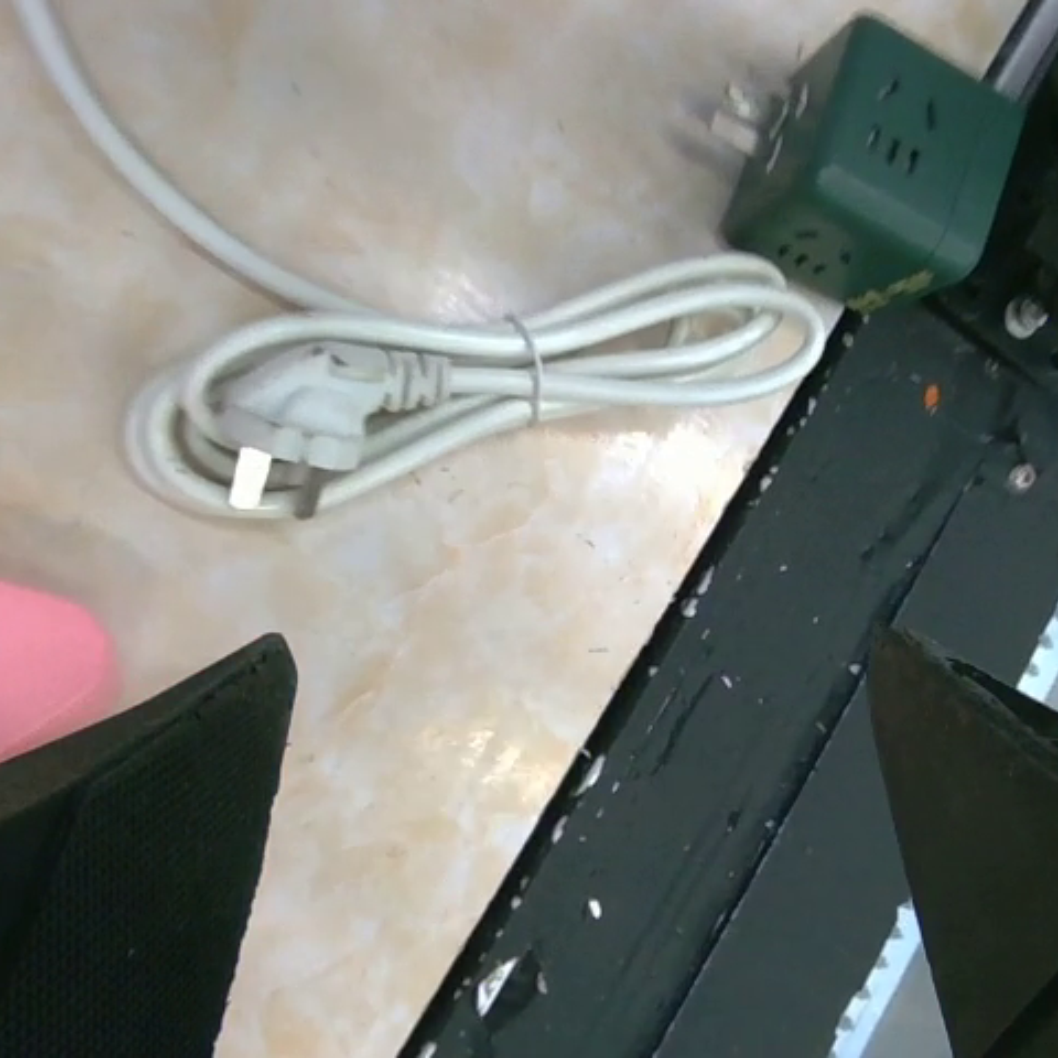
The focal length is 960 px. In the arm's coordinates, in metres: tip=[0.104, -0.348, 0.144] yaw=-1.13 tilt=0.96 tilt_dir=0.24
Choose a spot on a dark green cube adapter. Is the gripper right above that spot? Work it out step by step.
Dark green cube adapter: pixel (871, 177)
Going straight down, the gripper lands at: (463, 624)
Error right in the picture ≈ 0.097 m
Error up in the picture ≈ 0.118 m
Picture right, in the arm's axes = (cos(yaw), sin(yaw)) = (cos(-1.13), sin(-1.13)) = (0.427, -0.904)
Picture up, in the arm's axes = (-sin(yaw), cos(yaw)) = (0.904, 0.427)
Move = error right × picture right + error up × picture up = 0.097 × (0.427, -0.904) + 0.118 × (0.904, 0.427) = (0.148, -0.037) m
New position = tip + move = (0.104, -0.348) + (0.148, -0.037) = (0.252, -0.385) m
Length of the move = √(0.148² + (-0.037)²) = 0.153 m
Lined up (within 0.02 m)? 0.153 ≥ 0.02, so no
